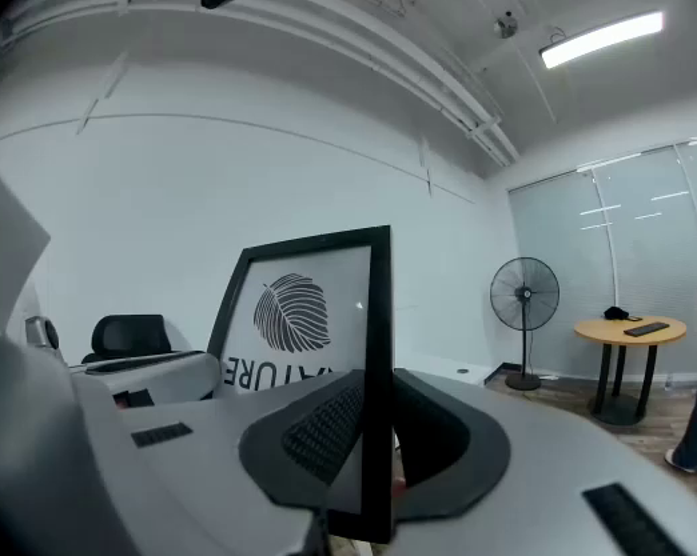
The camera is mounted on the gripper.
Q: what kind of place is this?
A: an office-like room with white walls
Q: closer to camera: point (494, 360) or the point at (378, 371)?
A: the point at (378, 371)
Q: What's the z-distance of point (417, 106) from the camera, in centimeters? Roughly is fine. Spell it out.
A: one hundred sixty-eight centimetres
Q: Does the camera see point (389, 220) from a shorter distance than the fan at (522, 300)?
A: yes
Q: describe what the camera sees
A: A gripper with dark textured fingers is at a black-framed leaf print with upside-down lettering, with an office chair, a standing fan and a small round table in the room behind.
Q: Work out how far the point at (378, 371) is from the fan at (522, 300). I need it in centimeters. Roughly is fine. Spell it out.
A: two hundred thirty-five centimetres
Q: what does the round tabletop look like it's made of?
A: It looks like light-colored wood or a wood laminate.
